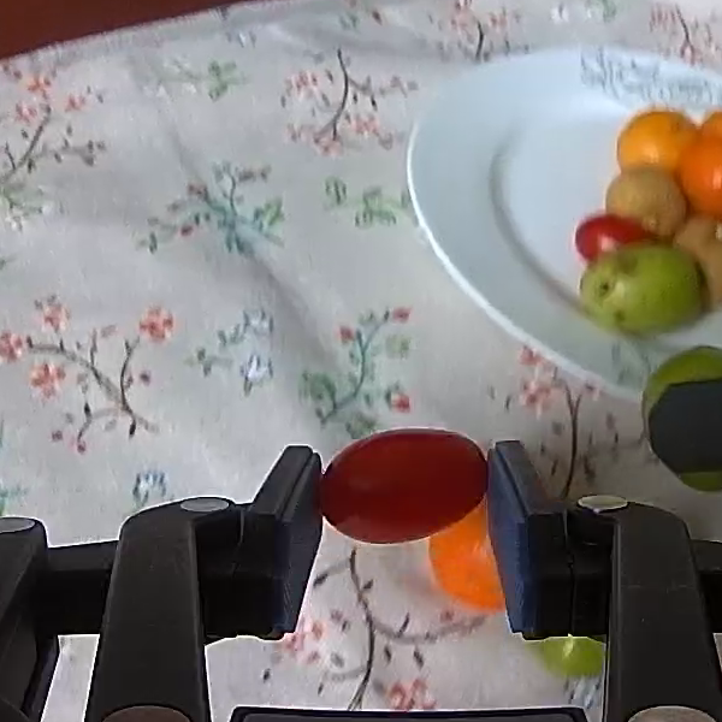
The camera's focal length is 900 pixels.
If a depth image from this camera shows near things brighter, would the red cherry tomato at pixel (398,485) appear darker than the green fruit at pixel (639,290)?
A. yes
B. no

B

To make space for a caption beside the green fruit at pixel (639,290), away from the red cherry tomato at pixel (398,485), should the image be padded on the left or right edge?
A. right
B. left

A

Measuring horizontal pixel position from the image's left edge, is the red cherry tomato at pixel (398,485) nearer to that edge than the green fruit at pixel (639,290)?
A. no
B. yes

B

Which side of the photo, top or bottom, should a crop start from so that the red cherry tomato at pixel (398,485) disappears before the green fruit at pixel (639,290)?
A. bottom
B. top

A

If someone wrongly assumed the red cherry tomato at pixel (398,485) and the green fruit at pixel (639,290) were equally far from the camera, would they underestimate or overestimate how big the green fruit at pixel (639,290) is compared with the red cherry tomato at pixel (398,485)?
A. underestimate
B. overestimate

A

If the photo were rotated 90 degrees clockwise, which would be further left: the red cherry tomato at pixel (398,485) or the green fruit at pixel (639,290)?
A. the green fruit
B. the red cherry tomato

B

